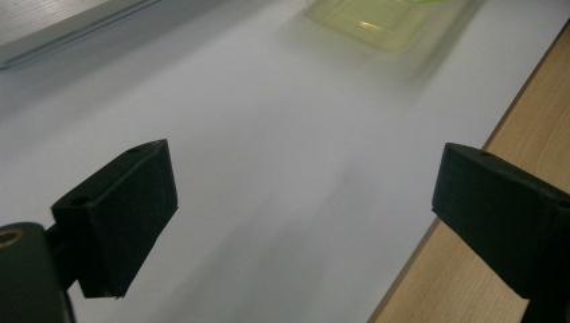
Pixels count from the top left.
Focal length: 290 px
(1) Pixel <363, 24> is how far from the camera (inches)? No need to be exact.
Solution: It's 9 in away.
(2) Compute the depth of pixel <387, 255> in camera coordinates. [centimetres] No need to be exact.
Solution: Around 13 cm.
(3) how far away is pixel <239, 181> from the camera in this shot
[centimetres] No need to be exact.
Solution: It's 15 cm away.
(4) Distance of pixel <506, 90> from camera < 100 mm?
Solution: no
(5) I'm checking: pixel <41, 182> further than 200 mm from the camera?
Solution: no
